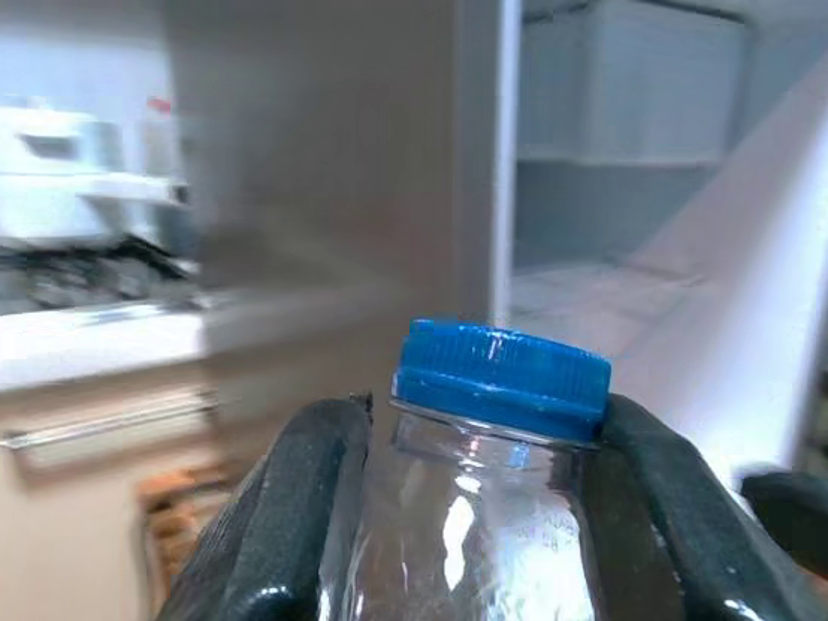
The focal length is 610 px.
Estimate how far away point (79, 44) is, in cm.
85.2
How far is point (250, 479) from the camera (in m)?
0.073
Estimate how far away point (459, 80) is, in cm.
27.2
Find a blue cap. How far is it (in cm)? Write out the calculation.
Location: (499, 376)
Edge pixels: (401, 353), (606, 403)
Apparent span = sqrt((606 - 401)^2 + (403 - 353)^2) = 211 px
True span ≈ 3.0 cm
Distance = focal length * true span / apparent span = 610 * 3.0 / 211 = 8.7 cm
